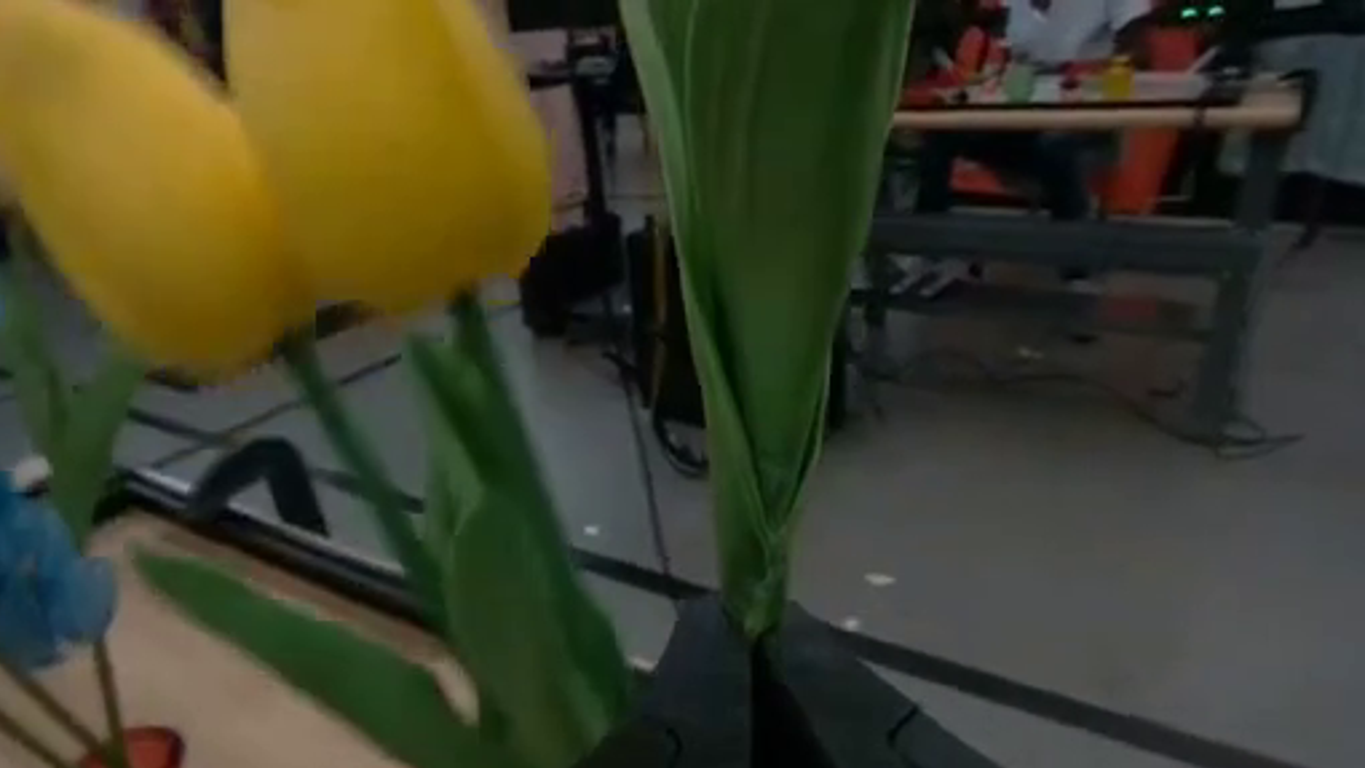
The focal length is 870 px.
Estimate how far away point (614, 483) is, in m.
2.419
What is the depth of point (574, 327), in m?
3.395
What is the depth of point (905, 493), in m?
2.257
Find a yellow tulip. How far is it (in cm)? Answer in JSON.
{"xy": [376, 81], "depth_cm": 9.6}
